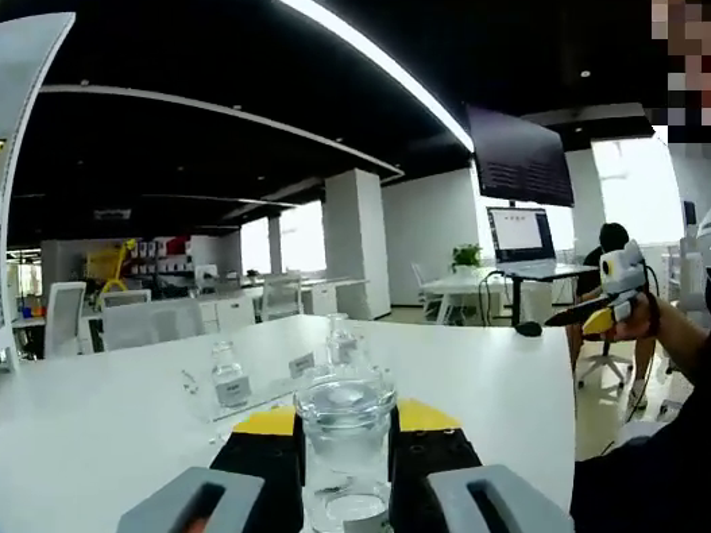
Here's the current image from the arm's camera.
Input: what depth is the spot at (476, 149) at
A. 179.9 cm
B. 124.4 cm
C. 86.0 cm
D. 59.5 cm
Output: C
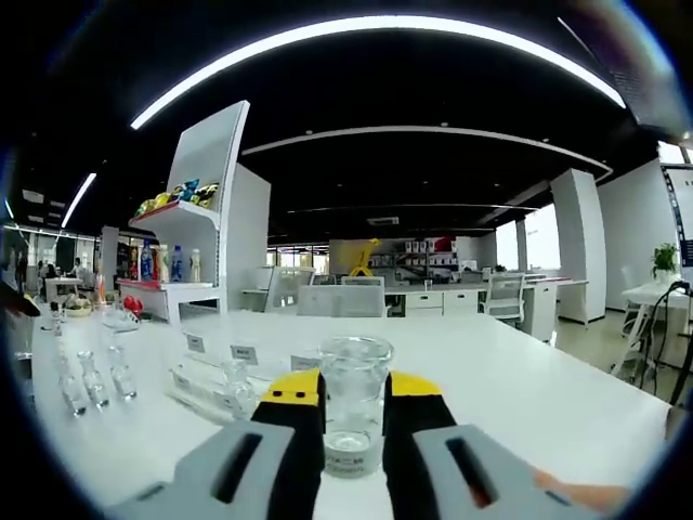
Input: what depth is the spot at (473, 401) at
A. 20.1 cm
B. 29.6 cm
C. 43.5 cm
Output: B
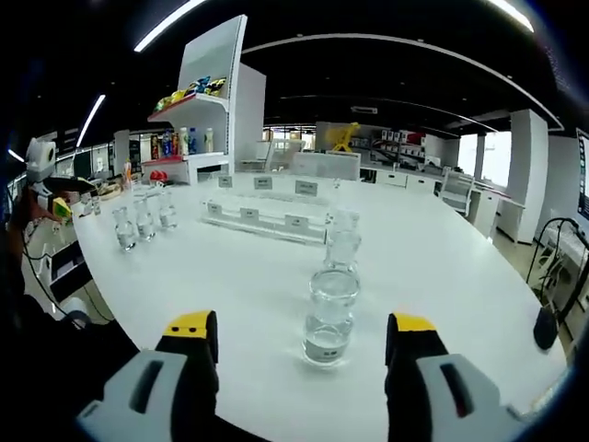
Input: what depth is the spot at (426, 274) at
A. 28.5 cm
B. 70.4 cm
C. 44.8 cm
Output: A
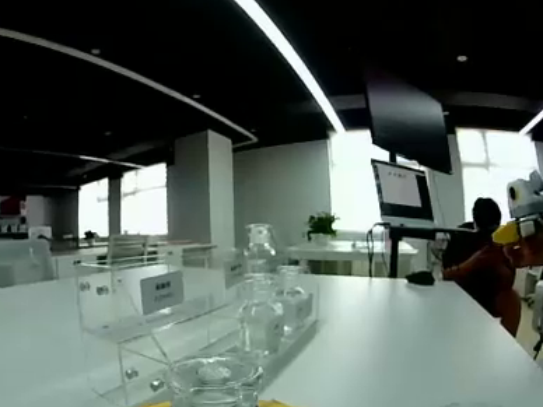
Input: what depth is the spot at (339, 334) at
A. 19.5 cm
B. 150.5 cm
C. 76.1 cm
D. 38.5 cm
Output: D
